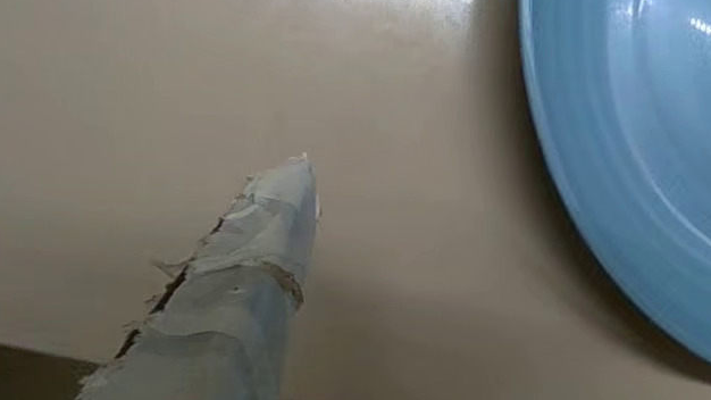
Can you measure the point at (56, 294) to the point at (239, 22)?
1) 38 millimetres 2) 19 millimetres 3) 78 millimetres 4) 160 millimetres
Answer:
3)
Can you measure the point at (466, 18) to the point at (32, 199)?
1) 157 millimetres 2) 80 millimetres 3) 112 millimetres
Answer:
3)
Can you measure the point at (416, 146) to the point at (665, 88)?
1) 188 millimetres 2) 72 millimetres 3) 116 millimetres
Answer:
2)
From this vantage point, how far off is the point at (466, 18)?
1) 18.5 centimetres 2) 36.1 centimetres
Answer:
1)
